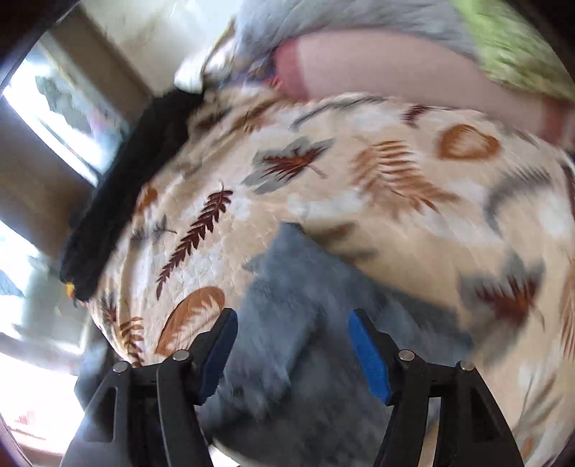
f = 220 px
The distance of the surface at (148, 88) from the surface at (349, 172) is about 122.2 cm.
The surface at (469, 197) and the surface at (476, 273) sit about 10.8 cm from each other.
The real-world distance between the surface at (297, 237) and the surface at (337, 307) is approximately 8.2 cm.
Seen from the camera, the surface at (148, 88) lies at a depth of 74.0 cm.
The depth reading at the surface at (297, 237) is 22.2 cm.
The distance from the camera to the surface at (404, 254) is 22.5 cm.
